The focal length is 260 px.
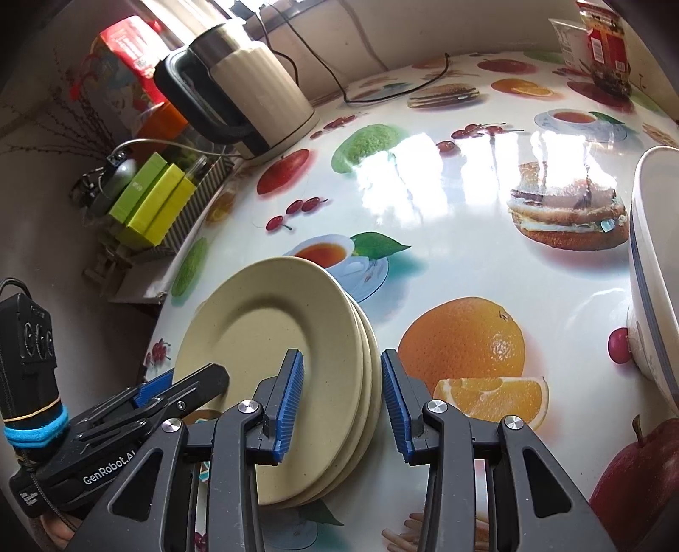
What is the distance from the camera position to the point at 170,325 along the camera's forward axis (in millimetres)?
272

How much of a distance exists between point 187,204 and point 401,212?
0.385 meters

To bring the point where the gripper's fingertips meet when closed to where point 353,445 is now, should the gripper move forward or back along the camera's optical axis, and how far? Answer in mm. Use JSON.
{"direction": "back", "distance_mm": 35}

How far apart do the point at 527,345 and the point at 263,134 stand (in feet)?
1.265

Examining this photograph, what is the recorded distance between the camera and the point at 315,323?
0.417 feet

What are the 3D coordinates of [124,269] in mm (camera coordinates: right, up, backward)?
(-688, 61, -629)

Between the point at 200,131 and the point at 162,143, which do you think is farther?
the point at 162,143

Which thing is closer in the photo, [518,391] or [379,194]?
[518,391]

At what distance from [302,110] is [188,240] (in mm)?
284

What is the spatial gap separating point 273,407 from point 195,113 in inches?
12.76

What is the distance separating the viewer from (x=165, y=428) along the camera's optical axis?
0.061m

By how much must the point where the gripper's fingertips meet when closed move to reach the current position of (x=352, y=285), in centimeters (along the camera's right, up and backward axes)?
(0.8, 3.9, -3.5)

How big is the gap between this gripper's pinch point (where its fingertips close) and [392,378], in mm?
38

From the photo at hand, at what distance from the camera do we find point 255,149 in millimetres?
337

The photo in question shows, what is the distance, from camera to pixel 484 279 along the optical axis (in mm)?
122

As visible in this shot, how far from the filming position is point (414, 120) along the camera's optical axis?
0.741ft

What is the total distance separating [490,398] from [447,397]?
0.068 feet

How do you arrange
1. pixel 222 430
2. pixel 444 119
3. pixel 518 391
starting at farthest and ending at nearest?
1. pixel 444 119
2. pixel 518 391
3. pixel 222 430

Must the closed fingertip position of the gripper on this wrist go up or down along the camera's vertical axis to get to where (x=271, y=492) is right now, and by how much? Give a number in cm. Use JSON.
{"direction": "down", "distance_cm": 5.3}

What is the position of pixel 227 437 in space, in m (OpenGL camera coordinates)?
(-0.032, -0.043, -0.062)

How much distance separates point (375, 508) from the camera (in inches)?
3.62

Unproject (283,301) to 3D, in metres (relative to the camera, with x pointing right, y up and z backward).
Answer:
(-0.032, -0.007, -0.147)

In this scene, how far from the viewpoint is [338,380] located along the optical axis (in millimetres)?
105

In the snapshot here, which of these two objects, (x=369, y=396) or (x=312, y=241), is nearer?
(x=369, y=396)

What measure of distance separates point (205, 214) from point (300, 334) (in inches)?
15.48

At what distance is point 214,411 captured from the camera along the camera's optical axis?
0.136m

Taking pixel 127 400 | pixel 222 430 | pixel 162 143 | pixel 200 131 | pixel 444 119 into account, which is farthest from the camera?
pixel 162 143
